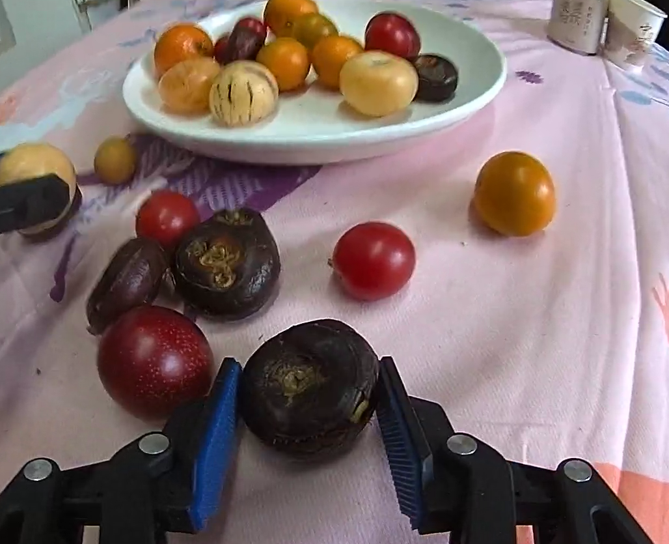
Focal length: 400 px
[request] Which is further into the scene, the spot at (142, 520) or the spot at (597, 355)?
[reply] the spot at (597, 355)
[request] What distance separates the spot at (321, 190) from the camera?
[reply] around 0.193 metres
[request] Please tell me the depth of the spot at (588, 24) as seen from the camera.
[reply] around 0.304 metres
